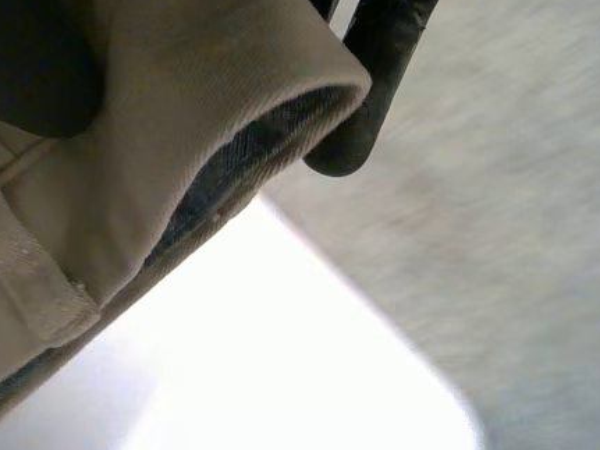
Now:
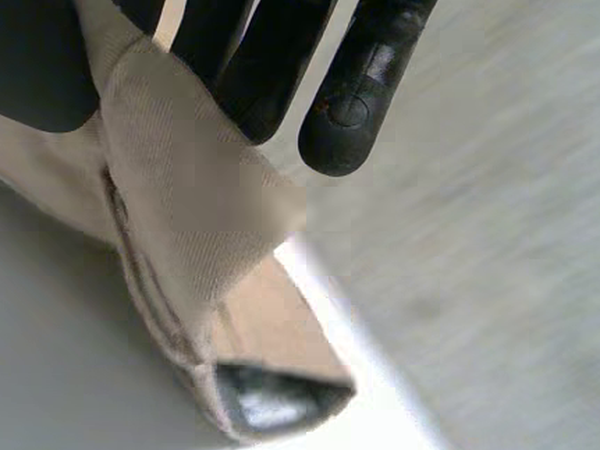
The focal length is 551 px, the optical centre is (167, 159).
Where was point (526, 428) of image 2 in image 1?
[343, 196]
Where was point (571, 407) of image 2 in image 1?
[368, 173]
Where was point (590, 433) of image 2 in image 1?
[381, 188]
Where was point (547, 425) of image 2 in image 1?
[355, 190]
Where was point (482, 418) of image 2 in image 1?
[314, 197]
